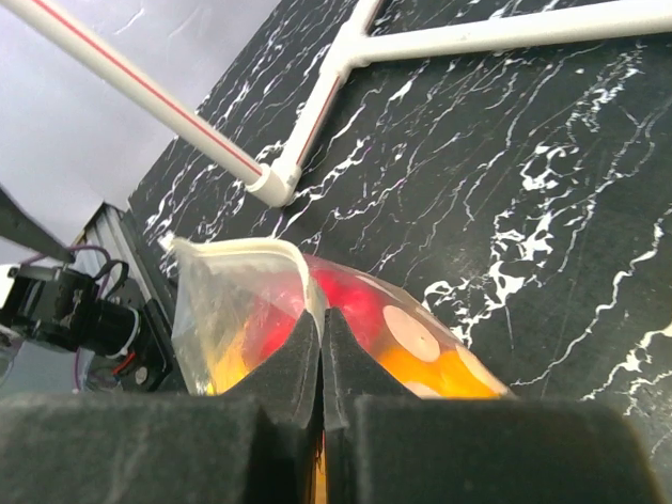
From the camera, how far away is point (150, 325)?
1.842ft

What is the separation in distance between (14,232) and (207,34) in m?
0.56

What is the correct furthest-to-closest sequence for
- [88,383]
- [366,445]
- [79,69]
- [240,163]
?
[79,69], [88,383], [240,163], [366,445]

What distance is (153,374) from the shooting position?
20.42 inches

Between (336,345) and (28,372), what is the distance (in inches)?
31.24

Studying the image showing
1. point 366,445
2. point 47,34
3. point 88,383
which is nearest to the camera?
point 366,445

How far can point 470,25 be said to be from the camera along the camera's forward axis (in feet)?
1.41

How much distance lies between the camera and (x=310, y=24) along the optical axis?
2.151ft

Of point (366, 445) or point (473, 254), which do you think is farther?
point (473, 254)

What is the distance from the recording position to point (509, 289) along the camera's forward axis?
1.072 feet

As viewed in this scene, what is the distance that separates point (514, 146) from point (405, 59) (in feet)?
0.62

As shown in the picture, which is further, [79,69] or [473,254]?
[79,69]

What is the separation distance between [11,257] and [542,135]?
80.0 cm

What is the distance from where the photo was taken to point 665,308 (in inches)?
10.57

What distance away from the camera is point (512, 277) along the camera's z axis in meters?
0.33

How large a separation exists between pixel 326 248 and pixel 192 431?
1.366ft

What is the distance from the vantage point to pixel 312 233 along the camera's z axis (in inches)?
18.46

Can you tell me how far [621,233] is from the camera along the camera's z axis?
300 millimetres

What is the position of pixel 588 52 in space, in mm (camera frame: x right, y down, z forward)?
(202, -159, 372)

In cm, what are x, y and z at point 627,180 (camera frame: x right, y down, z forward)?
(19.6, -4.8, 31.2)

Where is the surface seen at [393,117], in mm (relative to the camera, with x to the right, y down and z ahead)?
(58, -136, 472)

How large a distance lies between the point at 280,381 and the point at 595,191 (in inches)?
12.22

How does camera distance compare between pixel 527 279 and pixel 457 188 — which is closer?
pixel 527 279
